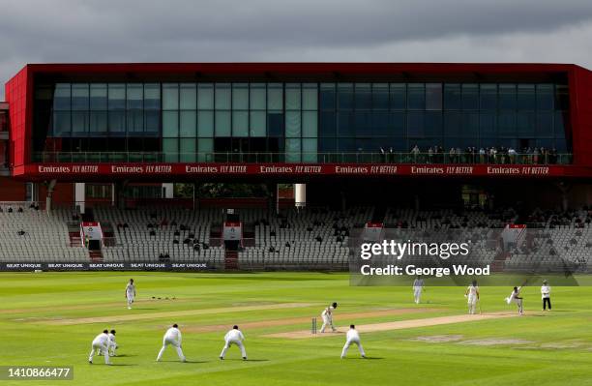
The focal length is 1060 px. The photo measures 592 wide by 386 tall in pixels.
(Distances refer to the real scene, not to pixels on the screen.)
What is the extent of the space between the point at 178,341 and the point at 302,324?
1440 cm

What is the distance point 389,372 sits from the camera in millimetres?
31859

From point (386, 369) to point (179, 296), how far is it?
109 ft

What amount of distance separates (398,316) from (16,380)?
80.4 feet

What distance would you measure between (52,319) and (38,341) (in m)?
9.48

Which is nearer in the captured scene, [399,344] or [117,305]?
[399,344]

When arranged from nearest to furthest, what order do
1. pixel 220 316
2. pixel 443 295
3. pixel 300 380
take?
pixel 300 380, pixel 220 316, pixel 443 295

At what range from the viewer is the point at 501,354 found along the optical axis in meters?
36.2

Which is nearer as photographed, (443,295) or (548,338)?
(548,338)

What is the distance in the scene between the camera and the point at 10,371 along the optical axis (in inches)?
1242

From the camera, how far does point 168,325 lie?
152 feet

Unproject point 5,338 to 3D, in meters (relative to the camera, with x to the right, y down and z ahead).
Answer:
(-11.23, 5.60, 40.97)

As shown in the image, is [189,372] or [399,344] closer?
[189,372]

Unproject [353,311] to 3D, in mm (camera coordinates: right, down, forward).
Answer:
(2920, 5988, 53812)

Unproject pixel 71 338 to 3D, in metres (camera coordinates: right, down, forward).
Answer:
(-8.71, 5.62, 41.06)

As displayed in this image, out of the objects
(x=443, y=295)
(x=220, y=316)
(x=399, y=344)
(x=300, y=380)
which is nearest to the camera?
(x=300, y=380)

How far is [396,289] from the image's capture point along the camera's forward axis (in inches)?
2908

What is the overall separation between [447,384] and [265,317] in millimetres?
20979

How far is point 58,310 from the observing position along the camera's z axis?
179 ft

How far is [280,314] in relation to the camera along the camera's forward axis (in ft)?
169

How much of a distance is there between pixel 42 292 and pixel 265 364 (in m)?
37.6

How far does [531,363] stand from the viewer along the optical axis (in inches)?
1332

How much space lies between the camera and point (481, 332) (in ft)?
141
